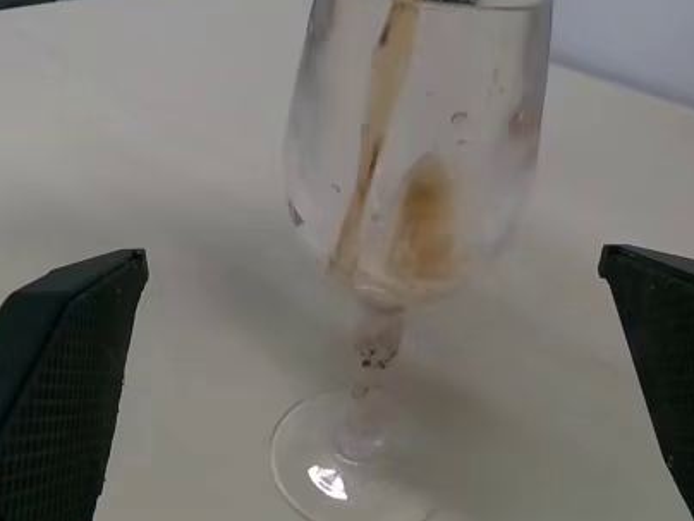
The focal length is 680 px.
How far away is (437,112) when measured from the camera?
166 mm

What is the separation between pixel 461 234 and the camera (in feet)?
0.625

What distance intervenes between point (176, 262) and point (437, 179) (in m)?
0.204

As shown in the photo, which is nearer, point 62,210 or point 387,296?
point 387,296

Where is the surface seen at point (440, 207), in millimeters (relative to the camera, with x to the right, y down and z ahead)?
(25, -14, 183)

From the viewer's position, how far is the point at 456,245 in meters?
0.192

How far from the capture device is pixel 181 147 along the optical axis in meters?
0.457

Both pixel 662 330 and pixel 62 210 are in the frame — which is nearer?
pixel 662 330

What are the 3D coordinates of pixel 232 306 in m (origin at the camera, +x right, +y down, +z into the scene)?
(-0.054, 0.022, 0.322)

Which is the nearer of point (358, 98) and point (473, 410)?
point (358, 98)

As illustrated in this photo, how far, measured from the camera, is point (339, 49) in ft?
0.536

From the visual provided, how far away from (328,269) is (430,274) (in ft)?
0.101

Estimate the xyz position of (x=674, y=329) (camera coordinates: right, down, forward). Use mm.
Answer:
(41, 9, 88)

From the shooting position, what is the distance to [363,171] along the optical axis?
17.8 centimetres

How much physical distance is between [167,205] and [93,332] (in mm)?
324

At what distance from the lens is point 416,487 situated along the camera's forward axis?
0.251 m

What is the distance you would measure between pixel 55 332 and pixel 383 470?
8.01 inches

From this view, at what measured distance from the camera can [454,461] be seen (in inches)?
10.34

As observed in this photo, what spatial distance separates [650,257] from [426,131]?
8.2 centimetres

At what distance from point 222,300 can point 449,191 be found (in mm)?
172

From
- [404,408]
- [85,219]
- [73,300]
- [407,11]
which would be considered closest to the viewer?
[73,300]

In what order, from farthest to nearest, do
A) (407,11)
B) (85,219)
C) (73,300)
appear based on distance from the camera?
(85,219) > (407,11) > (73,300)

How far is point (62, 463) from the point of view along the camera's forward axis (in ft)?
0.232
